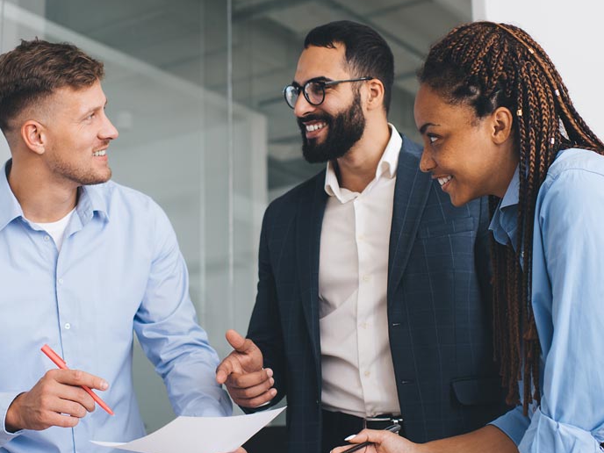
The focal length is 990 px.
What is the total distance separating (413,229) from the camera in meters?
2.22

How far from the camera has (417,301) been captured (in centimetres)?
217

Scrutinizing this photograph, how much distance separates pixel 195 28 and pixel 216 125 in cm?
43

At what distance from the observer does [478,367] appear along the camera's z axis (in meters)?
2.15

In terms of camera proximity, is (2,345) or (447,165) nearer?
(447,165)

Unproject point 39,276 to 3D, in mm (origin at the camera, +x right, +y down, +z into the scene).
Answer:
(-555, 105, 2079)

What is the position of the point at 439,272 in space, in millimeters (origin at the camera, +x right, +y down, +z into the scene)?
(299, 101, 2183)

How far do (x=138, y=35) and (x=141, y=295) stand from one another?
6.75ft

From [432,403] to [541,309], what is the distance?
73cm

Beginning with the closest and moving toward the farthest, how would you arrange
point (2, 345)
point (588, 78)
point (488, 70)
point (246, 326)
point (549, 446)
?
point (549, 446) < point (488, 70) < point (2, 345) < point (588, 78) < point (246, 326)

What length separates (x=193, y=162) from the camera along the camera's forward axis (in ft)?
13.5

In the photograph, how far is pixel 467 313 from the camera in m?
2.17

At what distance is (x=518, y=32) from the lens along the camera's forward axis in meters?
1.65

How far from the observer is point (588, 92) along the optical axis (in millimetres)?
2906

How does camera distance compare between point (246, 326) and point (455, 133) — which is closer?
point (455, 133)

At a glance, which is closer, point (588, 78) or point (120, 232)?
point (120, 232)

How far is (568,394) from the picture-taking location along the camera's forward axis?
4.27 ft

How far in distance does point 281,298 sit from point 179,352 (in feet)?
0.95

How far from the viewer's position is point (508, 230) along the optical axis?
5.42 ft

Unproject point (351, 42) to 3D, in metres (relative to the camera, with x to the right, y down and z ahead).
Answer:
(0.12, -0.46, 2.48)

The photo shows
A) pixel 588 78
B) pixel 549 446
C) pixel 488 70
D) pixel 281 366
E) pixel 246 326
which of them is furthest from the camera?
pixel 246 326

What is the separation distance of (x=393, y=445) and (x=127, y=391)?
848mm

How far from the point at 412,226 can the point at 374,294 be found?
18cm
